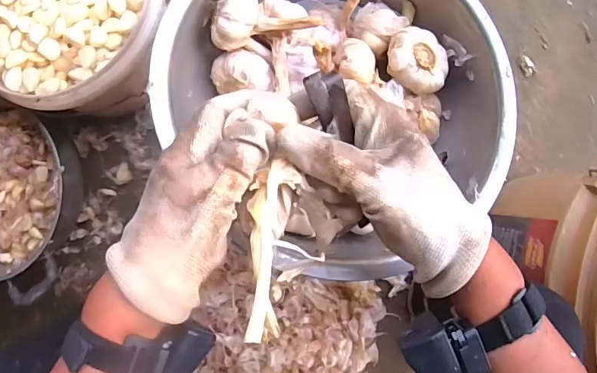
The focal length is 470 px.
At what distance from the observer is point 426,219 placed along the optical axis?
0.842 feet

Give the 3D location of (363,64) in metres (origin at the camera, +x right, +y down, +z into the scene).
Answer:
(0.063, -0.108, 0.411)

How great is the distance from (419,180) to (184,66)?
9.42 inches

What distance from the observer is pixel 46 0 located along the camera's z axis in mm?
477

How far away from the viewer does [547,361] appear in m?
0.261

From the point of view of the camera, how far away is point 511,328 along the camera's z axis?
0.848 feet

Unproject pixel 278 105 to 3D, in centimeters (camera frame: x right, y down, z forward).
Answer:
(-1.1, -5.0, 28.5)

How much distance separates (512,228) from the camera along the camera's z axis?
0.644 metres

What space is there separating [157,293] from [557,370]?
0.867 feet

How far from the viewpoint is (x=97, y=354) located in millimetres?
241

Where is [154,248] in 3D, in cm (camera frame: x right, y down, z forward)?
(-7.8, 3.4, 24.4)

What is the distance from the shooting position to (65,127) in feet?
2.318

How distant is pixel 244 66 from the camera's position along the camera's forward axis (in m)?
0.404

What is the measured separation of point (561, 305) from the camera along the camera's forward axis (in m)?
0.360
